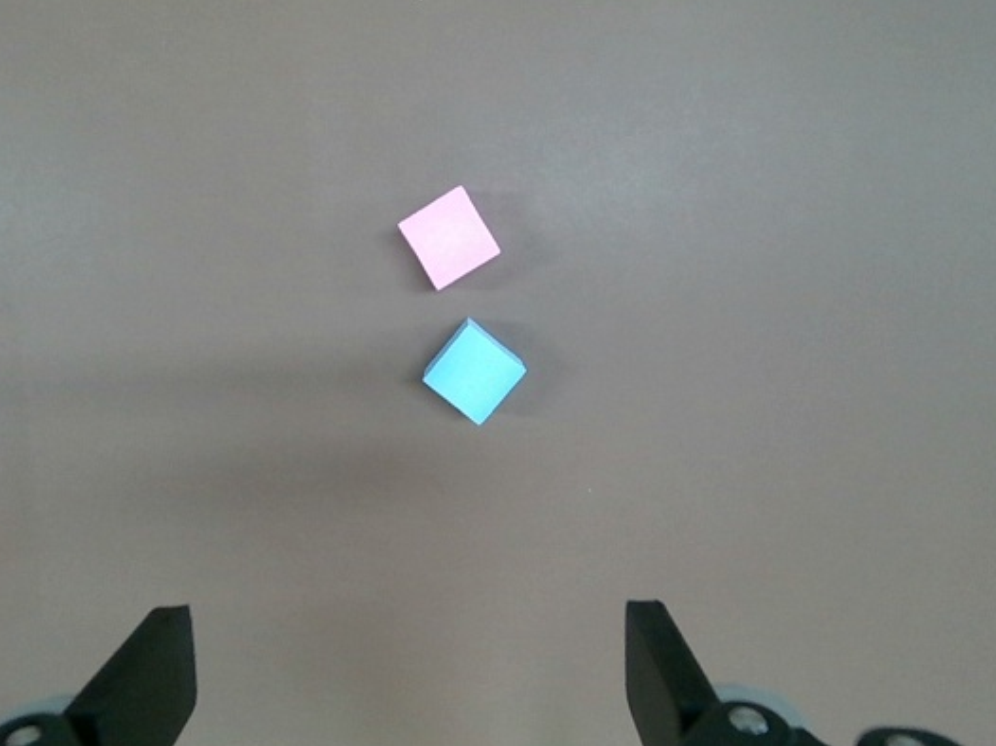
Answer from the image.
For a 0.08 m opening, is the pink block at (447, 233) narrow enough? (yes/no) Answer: yes
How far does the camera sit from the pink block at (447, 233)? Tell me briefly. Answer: The z-distance from the camera to the pink block at (447, 233) is 57.7 cm.
